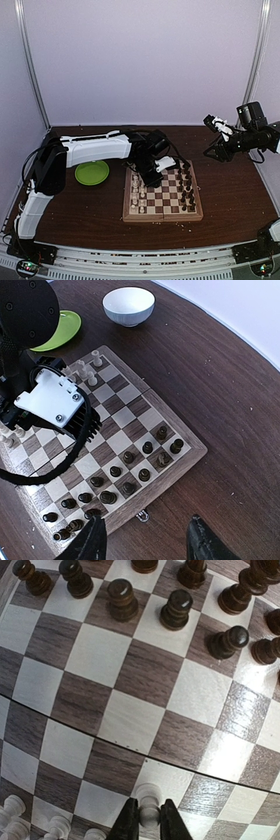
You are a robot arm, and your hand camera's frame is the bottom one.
- 3D dist the cream pawn located at (x=148, y=796) to point (x=126, y=581) (centimetres): 10.6
- 3D dist point (x=164, y=639) to point (x=228, y=684) (centimetres): 4.4
- 3D dist point (x=92, y=787) to point (x=268, y=665) (centimetres): 13.2
- 3D dist point (x=200, y=751) to point (x=170, y=688) (centimetres): 4.0
- point (x=164, y=639) camera depth (centimetres): 10.4
- measured depth of the cream pawn located at (x=148, y=796) (centimetres): 9.5
- point (x=92, y=787) camera depth (centimetres): 10.9
